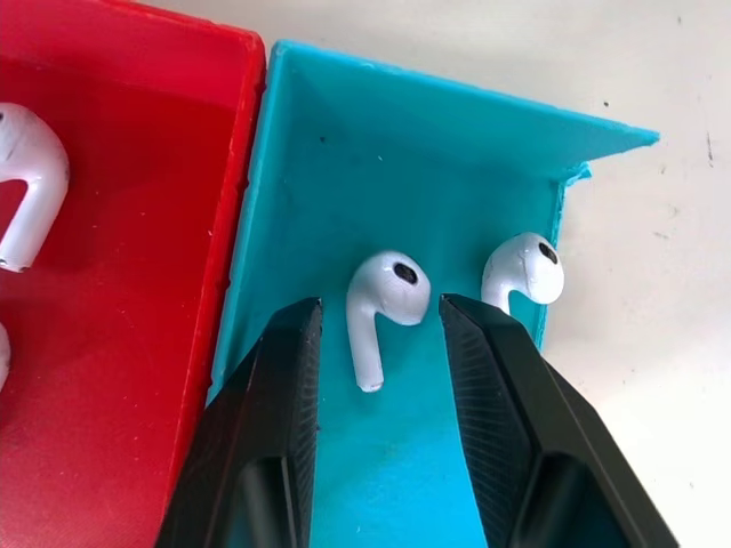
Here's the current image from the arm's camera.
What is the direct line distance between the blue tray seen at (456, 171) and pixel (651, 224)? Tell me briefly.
Around 6.8 cm, point to point.
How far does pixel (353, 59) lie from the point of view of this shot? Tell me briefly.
That's 9.0 cm.
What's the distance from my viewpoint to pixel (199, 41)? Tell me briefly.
Looks like 9.2 cm.
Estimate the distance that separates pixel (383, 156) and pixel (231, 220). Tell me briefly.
Estimated: 5.1 cm.
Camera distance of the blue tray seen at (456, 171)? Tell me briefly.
It's roughly 12.9 cm from the lens.
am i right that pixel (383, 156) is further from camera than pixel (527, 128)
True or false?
true
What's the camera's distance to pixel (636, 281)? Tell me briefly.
Somewhere near 14.1 cm.
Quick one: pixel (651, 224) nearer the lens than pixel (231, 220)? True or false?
false
